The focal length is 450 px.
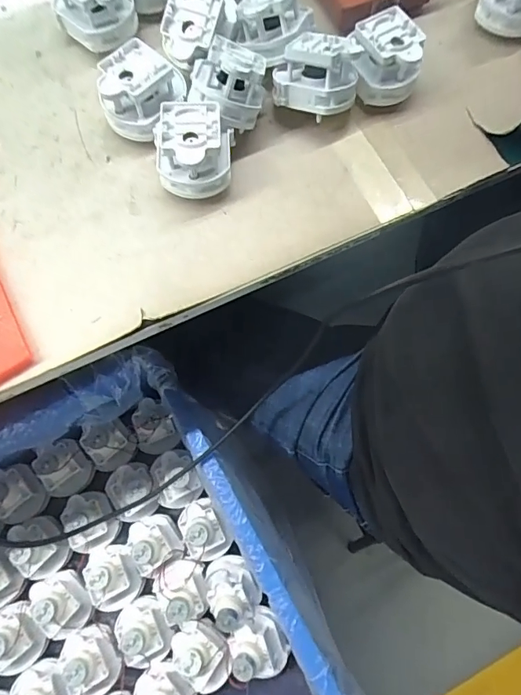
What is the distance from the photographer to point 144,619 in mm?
500

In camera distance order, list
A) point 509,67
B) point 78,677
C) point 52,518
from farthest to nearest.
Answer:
point 52,518, point 78,677, point 509,67

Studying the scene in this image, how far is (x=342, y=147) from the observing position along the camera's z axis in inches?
14.95

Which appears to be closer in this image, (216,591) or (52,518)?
(216,591)

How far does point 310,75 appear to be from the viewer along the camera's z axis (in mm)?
351

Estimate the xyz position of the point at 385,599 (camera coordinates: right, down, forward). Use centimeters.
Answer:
(25.1, 50.6, 89.2)

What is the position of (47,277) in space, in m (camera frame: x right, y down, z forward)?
(-0.164, -0.054, 0.342)

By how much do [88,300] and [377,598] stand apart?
849 mm

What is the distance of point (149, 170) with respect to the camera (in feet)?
1.201

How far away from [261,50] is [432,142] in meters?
0.163

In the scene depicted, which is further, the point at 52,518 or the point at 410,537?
the point at 52,518

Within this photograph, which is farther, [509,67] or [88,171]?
[509,67]

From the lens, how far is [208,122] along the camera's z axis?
0.327m

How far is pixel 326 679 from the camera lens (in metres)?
0.413

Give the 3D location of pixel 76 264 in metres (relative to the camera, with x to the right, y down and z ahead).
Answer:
(-0.143, -0.064, 0.346)

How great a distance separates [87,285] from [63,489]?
337mm

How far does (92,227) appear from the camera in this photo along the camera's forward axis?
1.157ft

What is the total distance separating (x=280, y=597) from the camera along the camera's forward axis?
0.430 metres

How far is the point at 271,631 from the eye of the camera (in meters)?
0.506

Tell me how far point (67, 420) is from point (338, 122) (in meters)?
0.420

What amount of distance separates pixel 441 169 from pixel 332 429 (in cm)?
26.6

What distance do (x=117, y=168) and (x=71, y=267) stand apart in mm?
93

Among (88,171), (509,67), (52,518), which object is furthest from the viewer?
(52,518)
